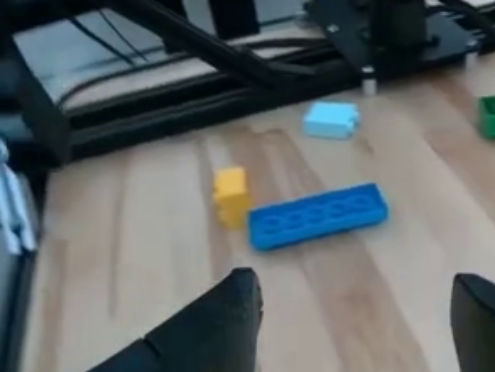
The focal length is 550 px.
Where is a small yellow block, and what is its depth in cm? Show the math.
Location: (232, 193)
Edge pixels: (232, 168), (232, 229)
Size in pixels = 229 - 168 = 61 px
Real size: about 4.5 cm
Distance = focal length * real size / size in pixels = 550 * 4.5 / 61 = 40.6 cm
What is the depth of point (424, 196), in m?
0.407
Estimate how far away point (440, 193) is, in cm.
40.8
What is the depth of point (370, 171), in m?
0.438
